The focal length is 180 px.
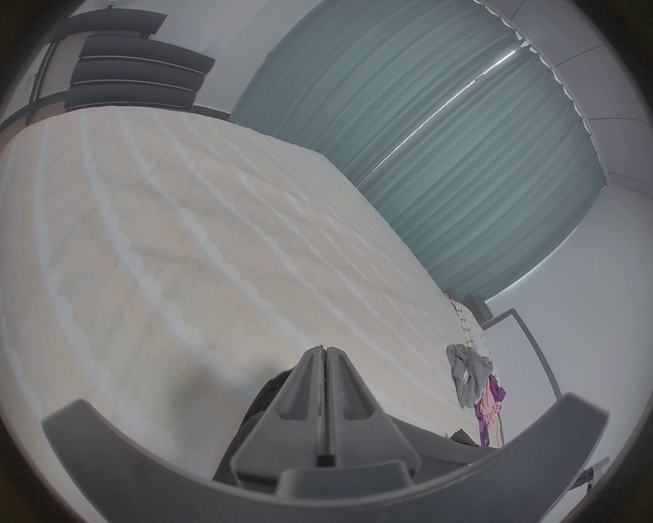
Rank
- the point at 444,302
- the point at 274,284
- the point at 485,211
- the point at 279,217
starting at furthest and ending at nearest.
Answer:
the point at 485,211 > the point at 444,302 > the point at 279,217 > the point at 274,284

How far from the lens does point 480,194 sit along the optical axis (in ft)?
3.75

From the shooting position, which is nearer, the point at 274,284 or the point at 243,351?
the point at 243,351

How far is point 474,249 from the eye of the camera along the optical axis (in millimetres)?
1345

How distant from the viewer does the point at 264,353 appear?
0.15m

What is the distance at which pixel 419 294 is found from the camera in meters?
0.67

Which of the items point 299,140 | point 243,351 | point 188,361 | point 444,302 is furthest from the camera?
point 299,140

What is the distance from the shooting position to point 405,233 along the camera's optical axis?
149.8 cm

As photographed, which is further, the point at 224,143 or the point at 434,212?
the point at 434,212

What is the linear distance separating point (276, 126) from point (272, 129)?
2.16 inches

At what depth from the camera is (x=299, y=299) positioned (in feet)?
0.76

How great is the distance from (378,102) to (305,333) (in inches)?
70.03

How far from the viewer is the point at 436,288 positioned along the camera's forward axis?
111.0 cm

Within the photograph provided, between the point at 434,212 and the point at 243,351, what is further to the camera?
the point at 434,212

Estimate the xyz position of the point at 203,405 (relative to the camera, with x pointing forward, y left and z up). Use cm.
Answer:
(9.3, 9.2, -10.9)

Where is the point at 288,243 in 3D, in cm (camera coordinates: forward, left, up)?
(28.4, 6.0, 2.9)

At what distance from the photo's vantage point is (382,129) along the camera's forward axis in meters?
1.23

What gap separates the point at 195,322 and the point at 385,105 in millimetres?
1807

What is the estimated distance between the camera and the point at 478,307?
1390 mm

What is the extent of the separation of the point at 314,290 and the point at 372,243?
0.39 m

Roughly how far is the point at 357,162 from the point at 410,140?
1.596ft

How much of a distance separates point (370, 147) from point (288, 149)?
97.6cm

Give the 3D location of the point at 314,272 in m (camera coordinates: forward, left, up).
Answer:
(0.285, 0.017, -0.018)
